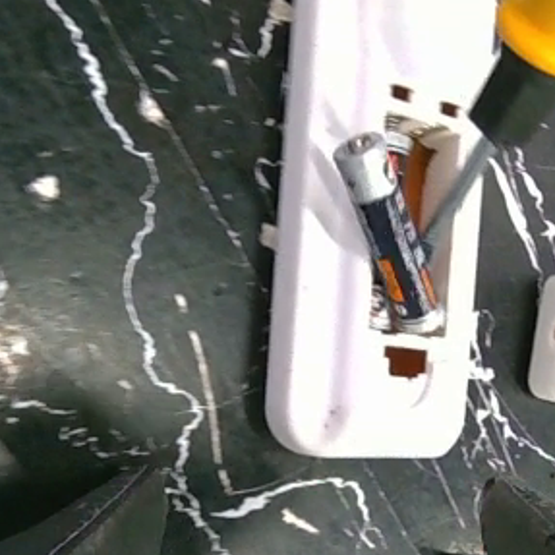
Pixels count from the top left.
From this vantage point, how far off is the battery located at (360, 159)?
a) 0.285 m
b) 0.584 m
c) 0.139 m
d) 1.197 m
c
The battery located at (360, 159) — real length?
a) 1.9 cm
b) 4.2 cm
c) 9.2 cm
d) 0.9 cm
b
